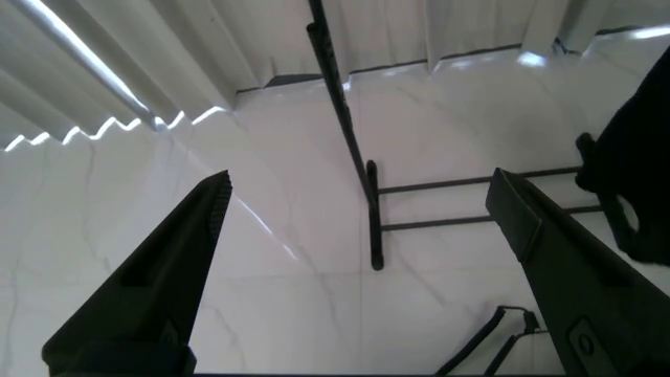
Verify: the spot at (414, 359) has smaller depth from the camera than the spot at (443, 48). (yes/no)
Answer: yes
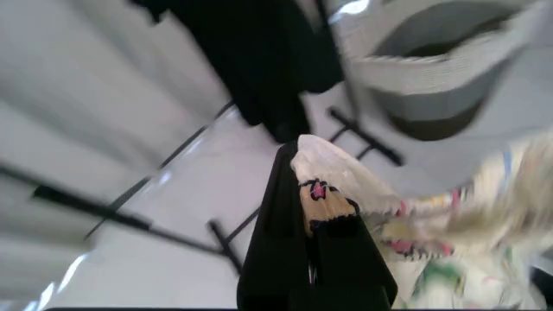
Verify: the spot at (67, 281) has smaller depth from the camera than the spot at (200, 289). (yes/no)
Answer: no
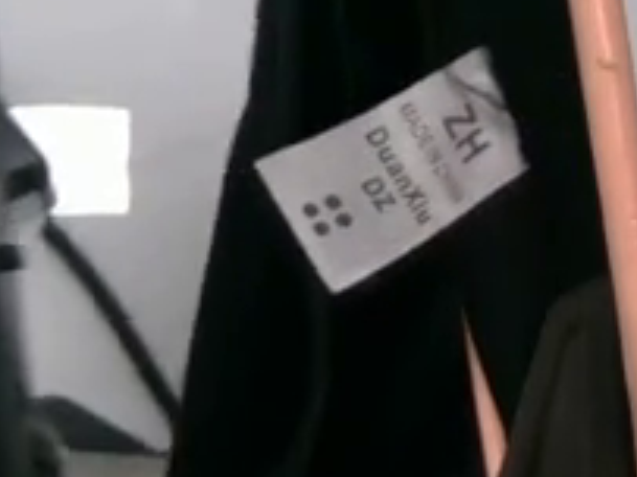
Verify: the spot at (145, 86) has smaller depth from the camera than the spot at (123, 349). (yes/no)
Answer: no
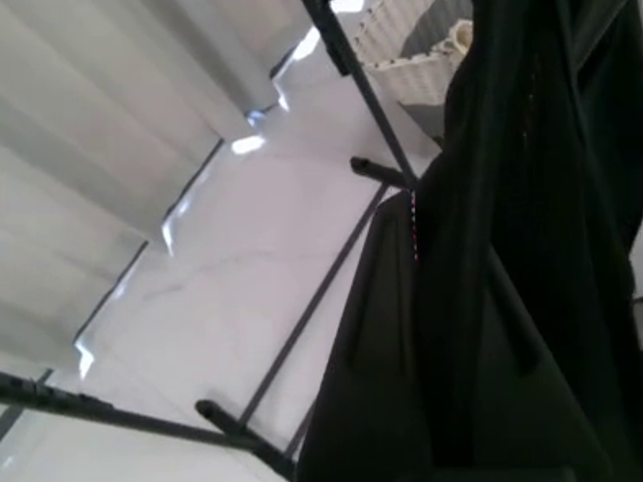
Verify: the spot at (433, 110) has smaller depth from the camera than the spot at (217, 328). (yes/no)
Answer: yes
